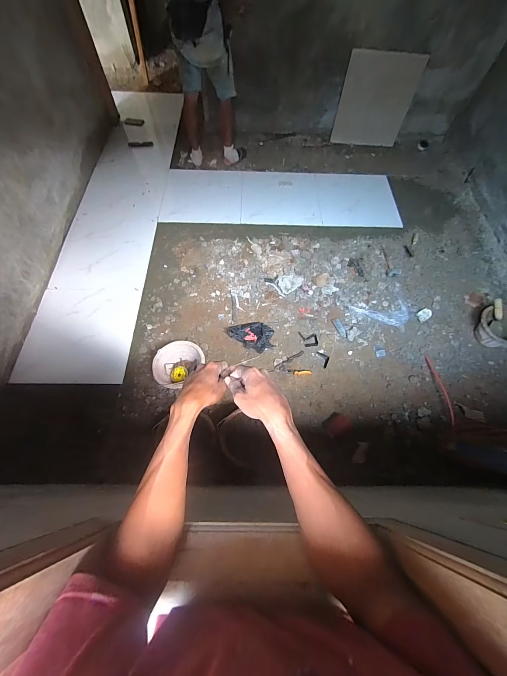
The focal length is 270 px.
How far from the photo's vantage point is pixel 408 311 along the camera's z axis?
1640mm

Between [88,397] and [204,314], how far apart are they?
0.745 meters

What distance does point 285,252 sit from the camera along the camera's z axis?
1828 mm

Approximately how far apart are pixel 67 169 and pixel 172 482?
2116 mm

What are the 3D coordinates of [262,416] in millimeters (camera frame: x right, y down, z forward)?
(14, 126, 433)

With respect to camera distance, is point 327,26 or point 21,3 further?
point 327,26

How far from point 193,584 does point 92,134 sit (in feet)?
8.669

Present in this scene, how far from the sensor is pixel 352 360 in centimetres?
153.8

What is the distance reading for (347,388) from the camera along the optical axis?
149.5 centimetres

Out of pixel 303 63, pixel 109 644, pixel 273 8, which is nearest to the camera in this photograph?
pixel 109 644

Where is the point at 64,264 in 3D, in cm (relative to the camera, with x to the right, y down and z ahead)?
(-116.6, -45.3, 165.3)

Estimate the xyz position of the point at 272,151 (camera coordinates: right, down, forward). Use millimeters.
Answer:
(154, -1545, 2227)

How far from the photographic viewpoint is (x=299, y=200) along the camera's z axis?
1960mm

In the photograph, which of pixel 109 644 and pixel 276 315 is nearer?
pixel 109 644

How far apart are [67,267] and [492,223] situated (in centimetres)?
287.1

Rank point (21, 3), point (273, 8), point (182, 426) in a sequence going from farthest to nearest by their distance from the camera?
point (273, 8) > point (21, 3) > point (182, 426)

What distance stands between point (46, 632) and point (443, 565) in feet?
1.219

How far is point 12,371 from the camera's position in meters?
1.361

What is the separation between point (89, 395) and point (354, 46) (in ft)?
9.262

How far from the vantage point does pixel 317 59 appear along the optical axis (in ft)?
6.312

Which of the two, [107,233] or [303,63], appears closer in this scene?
[107,233]

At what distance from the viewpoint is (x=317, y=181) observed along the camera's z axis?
2.002 meters

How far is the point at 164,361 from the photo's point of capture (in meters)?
1.367
